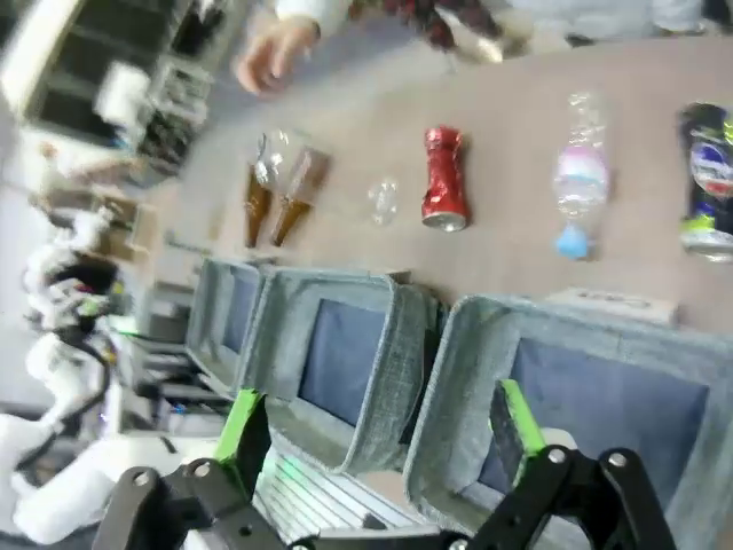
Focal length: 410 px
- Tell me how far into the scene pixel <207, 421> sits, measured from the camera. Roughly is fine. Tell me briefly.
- The camera is separated from pixel <207, 421> by 261 cm.
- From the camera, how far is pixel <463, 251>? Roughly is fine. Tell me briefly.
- The camera sees pixel <463, 251> at a depth of 48 cm.
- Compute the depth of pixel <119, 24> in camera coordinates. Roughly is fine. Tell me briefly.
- From the viewpoint of this photo, pixel <119, 24> is 375 cm away.
